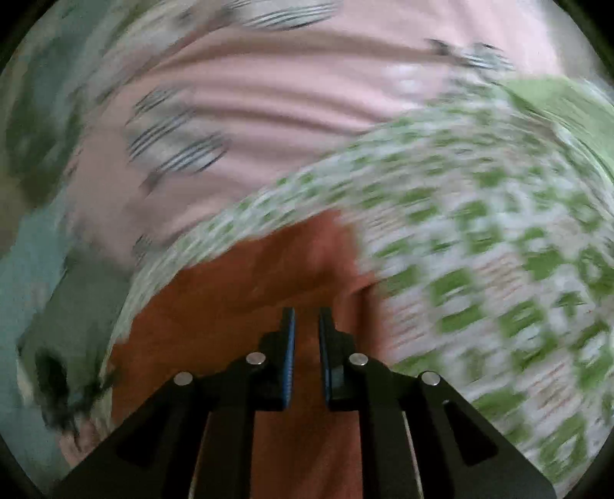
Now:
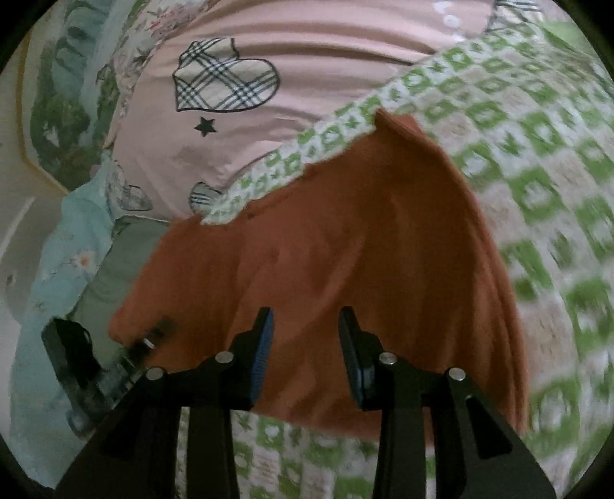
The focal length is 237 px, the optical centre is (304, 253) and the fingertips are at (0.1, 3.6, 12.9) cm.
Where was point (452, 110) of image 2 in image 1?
[382, 198]
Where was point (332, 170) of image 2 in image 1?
[262, 246]
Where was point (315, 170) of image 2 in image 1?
[245, 244]
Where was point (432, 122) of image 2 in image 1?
[359, 211]
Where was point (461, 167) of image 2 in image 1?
[378, 267]
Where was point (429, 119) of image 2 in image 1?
[357, 207]
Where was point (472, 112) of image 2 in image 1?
[403, 200]
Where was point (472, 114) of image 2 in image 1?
[404, 203]
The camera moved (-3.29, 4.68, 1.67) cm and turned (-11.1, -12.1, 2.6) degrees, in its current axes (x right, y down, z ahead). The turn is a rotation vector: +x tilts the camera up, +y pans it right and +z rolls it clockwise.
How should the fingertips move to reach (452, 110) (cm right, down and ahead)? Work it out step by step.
Match in image 1: (382, 198)
Lens distortion: too large to triangulate
Depth by eye ≈ 18.4 cm
Right of the camera ≈ 16.0 cm
Down from the camera ≈ -15.4 cm
Offset = (right, down, depth) - fingertips = (16.0, -15.4, 18.4) - (0.1, 3.6, 12.9) = (15.9, -19.0, 5.5) cm
Between the fingers? no
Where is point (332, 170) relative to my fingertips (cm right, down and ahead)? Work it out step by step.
Match in image 1: (262, 246)
Lens distortion: too large to triangulate
Depth by eye ≈ 27.3 cm
Right of the camera ≈ 3.4 cm
Down from the camera ≈ -10.0 cm
Offset = (right, down, depth) - fingertips = (3.4, -10.0, 27.3) - (0.1, 3.6, 12.9) = (3.3, -13.6, 14.4) cm
Between the fingers? no
